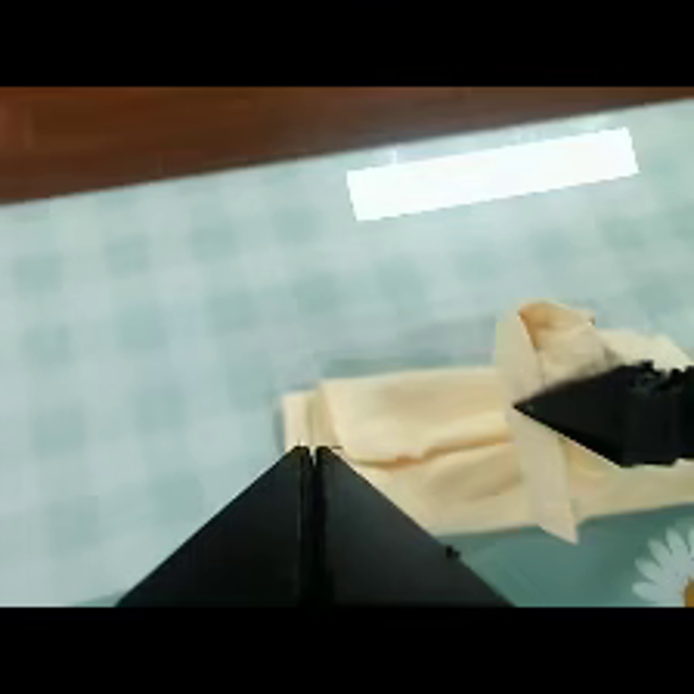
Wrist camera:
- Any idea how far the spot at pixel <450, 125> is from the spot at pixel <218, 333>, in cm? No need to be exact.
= 34
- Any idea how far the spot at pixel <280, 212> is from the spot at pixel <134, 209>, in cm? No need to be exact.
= 13
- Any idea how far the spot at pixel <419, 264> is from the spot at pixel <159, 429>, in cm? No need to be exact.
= 28
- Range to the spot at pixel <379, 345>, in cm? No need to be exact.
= 65
